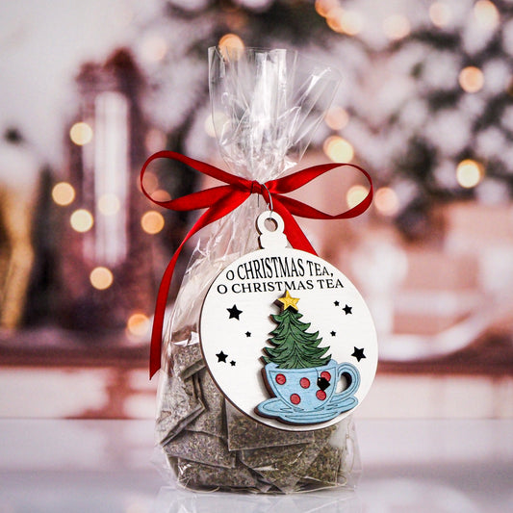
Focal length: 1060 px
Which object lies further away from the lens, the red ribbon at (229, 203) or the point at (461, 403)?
point at (461, 403)
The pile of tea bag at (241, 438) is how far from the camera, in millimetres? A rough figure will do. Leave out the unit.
514
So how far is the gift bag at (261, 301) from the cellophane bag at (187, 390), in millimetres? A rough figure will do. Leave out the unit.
58
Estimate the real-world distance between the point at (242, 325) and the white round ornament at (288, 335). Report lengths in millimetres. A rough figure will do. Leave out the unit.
23
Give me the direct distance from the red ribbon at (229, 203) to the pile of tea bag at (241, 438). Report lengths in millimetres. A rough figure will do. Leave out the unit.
130
